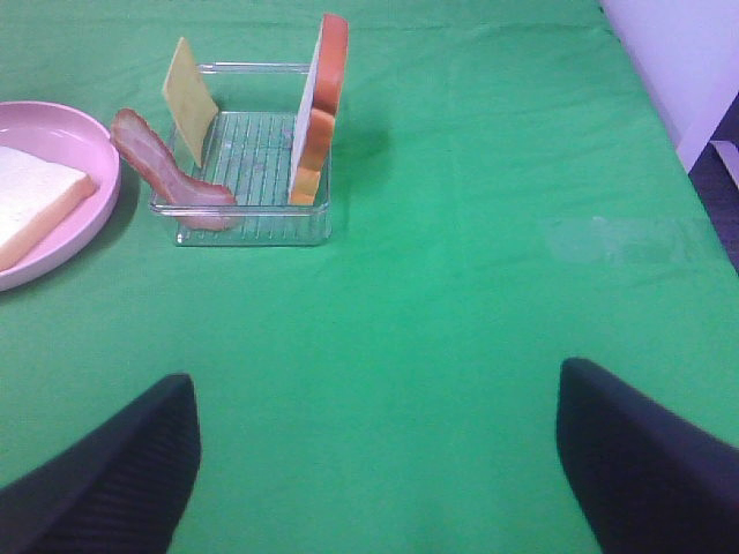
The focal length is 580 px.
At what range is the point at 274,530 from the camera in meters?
0.330

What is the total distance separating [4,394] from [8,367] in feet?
0.065

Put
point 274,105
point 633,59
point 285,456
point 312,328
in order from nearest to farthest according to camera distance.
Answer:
point 285,456
point 312,328
point 274,105
point 633,59

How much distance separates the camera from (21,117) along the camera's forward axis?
1.727 ft

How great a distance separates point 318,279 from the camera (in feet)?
1.454

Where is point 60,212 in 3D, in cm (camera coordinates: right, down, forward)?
(-24.5, -3.4, 46.1)

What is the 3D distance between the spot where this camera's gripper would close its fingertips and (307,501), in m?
0.250

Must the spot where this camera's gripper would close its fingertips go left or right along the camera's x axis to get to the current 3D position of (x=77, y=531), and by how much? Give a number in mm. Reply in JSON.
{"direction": "left", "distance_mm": 37}

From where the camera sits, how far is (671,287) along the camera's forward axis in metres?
0.448

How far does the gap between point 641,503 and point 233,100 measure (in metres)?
0.557

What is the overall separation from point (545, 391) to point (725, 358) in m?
0.135

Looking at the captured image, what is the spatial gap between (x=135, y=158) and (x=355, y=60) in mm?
297

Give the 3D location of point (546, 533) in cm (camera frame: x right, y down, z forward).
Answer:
(10.1, 15.9, 33.3)

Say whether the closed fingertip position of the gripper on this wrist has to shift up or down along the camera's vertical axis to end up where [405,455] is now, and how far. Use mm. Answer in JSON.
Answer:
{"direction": "down", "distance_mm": 92}

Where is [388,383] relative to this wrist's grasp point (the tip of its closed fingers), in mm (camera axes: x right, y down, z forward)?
(12, 55, 269)

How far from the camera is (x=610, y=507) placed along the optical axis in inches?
3.90

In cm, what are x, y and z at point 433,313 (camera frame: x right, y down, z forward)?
(4.7, 4.3, 42.6)

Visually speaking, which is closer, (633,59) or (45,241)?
(45,241)

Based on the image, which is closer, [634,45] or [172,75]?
[172,75]

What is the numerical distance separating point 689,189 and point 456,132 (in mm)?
214

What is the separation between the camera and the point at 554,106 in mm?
591

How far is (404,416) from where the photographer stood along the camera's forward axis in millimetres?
375

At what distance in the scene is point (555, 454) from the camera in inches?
14.26

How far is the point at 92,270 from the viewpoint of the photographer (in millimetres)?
442

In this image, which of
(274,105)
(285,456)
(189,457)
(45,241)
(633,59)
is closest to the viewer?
(189,457)

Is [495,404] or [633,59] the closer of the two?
[495,404]

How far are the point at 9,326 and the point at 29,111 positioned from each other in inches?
8.68
